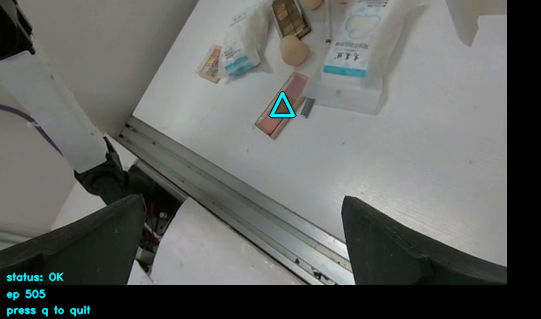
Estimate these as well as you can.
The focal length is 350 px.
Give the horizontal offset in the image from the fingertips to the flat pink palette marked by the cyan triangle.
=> right 1.8 in
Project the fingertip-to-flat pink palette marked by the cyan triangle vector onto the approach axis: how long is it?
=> ~12.9 in
